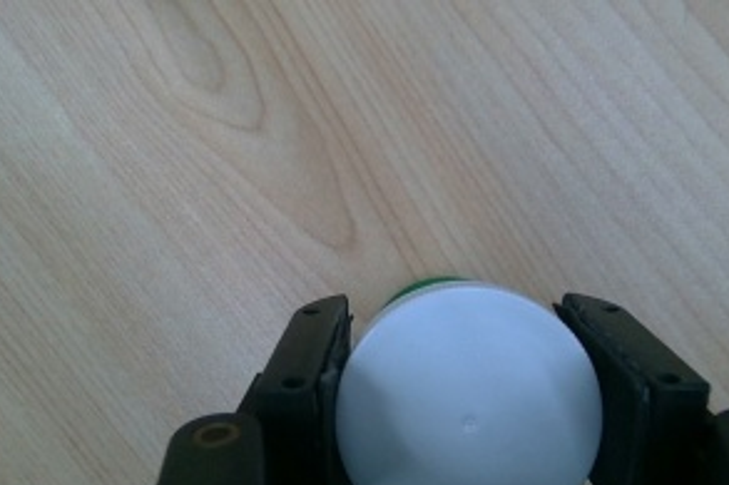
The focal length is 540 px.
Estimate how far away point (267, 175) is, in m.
0.13
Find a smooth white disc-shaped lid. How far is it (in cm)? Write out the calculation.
Location: (471, 396)
Edge pixels: (343, 374), (593, 458)
Span in the image = √((593 − 343)² + (458 − 374)²) = 264 px
Actual span ≈ 3.7 cm
Depth = focal length × actual span / span in the image = 540 × 3.7 / 264 = 7.6 cm
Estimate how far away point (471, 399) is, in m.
0.07
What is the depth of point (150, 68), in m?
0.13
